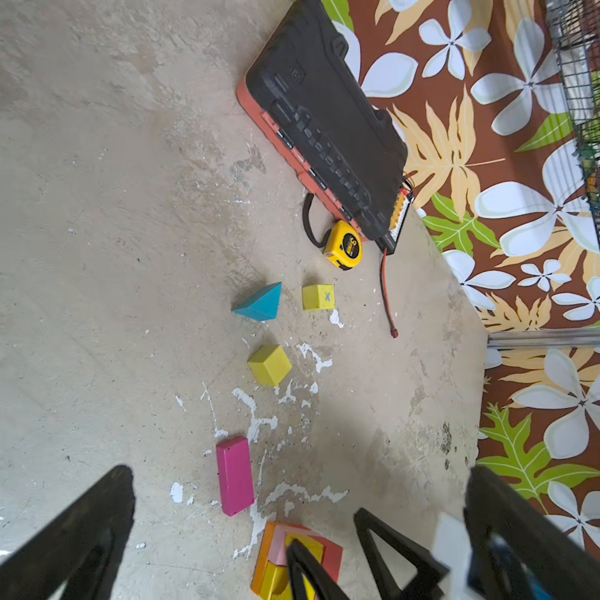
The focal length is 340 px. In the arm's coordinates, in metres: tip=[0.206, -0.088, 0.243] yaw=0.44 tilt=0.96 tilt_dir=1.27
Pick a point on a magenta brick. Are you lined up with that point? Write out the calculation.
Magenta brick: pixel (233, 457)
Spot straight below the gripper: (82, 411)
Error right in the picture ≈ 0.128 m
Error up in the picture ≈ -0.049 m
Picture right, in the arm's axes = (cos(yaw), sin(yaw)) = (cos(0.44), sin(0.44)) = (0.905, 0.426)
Picture up, in the arm's axes = (-sin(yaw), cos(yaw)) = (-0.426, 0.905)
Move = error right × picture right + error up × picture up = 0.128 × (0.905, 0.426) + (-0.049) × (-0.426, 0.905) = (0.137, 0.010) m
Goal = tip + move = (0.206, -0.088) + (0.137, 0.010) = (0.343, -0.078) m
Distance to move = √(0.137² + 0.010²) = 0.137 m
Lined up (within 0.02 m)? 0.137 ≥ 0.02, so no
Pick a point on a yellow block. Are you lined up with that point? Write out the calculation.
Yellow block: pixel (270, 365)
Spot straight below the gripper: (82, 411)
Error right in the picture ≈ 0.159 m
Error up in the picture ≈ 0.031 m
Picture right, in the arm's axes = (cos(yaw), sin(yaw)) = (cos(0.44), sin(0.44)) = (0.905, 0.426)
Picture up, in the arm's axes = (-sin(yaw), cos(yaw)) = (-0.426, 0.905)
Move = error right × picture right + error up × picture up = 0.159 × (0.905, 0.426) + 0.031 × (-0.426, 0.905) = (0.131, 0.096) m
Goal = tip + move = (0.206, -0.088) + (0.131, 0.096) = (0.337, 0.008) m
Distance to move = √(0.131² + 0.096²) = 0.162 m
Lined up (within 0.02 m)? 0.162 ≥ 0.02, so no
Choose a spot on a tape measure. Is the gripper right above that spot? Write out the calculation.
Tape measure: pixel (340, 244)
Spot straight below the gripper: (82, 411)
Error right in the picture ≈ 0.280 m
Error up in the picture ≈ 0.184 m
Picture right, in the arm's axes = (cos(yaw), sin(yaw)) = (cos(0.44), sin(0.44)) = (0.905, 0.426)
Picture up, in the arm's axes = (-sin(yaw), cos(yaw)) = (-0.426, 0.905)
Move = error right × picture right + error up × picture up = 0.280 × (0.905, 0.426) + 0.184 × (-0.426, 0.905) = (0.175, 0.286) m
Goal = tip + move = (0.206, -0.088) + (0.175, 0.286) = (0.381, 0.198) m
Distance to move = √(0.175² + 0.286²) = 0.335 m
Lined up (within 0.02 m)? 0.335 ≥ 0.02, so no
